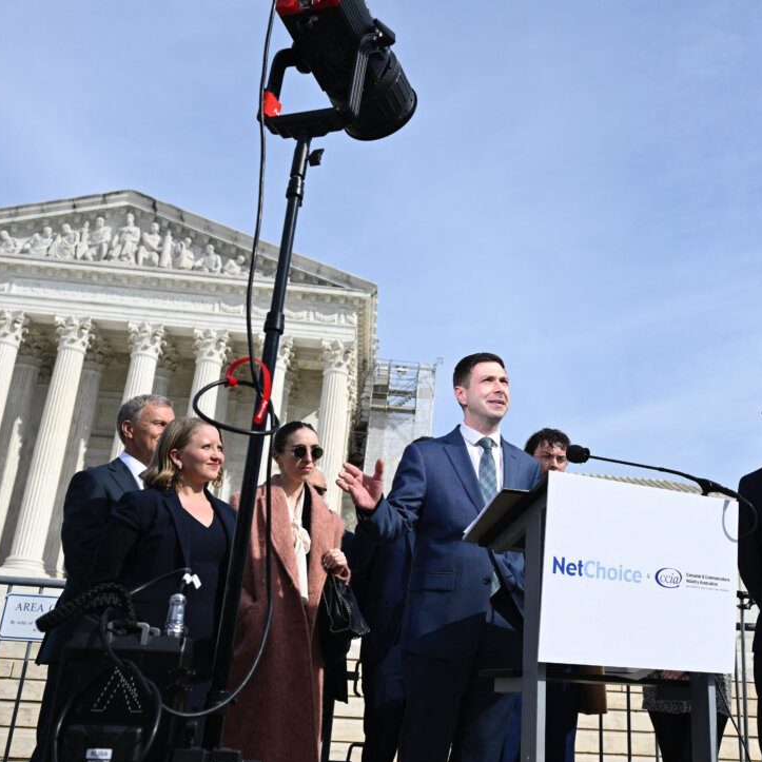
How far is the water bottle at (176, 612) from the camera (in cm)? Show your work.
Endpoints: (176, 593), (175, 637)
True size ≈ 15.4 cm
Size in the image = √((176 − 175)² + (637 − 593)²) = 44 px
Focal length ≈ 870 px
Depth = focal length × true size / size in the image = 870 × 15.4 / 44 = 304.5 cm
